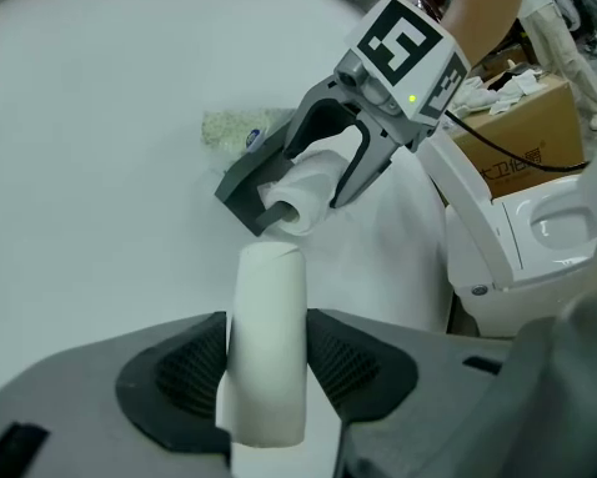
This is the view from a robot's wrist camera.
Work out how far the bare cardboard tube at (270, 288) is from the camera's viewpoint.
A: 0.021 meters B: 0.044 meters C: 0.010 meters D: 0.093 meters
D
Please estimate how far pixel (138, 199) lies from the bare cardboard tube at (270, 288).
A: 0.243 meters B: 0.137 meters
A
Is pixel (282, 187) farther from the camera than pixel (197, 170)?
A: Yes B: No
B
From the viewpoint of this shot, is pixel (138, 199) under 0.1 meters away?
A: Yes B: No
B
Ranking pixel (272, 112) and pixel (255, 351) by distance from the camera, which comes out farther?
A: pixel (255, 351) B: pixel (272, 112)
B
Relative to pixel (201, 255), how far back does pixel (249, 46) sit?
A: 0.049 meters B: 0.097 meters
B
